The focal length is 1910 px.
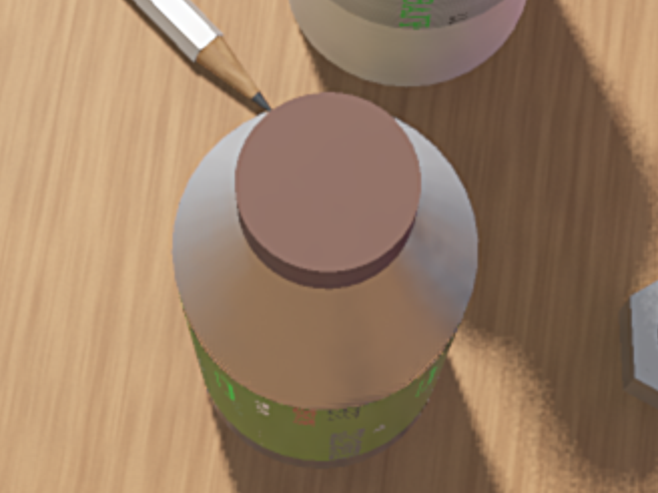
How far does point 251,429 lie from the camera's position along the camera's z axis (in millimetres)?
412

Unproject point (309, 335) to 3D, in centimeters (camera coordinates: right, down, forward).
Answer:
(-0.3, 1.5, 33.1)

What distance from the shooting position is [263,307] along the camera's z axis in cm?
33.0

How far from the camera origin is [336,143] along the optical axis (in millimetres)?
309

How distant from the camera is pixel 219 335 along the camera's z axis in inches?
13.47

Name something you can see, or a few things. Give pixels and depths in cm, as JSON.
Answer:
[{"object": "bottle", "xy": [323, 277], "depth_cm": 30.9}]

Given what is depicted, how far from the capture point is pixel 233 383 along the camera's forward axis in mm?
363

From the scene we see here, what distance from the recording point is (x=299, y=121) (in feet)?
1.017

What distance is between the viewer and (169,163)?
45.9cm

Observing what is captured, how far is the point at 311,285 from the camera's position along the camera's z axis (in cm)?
31.5
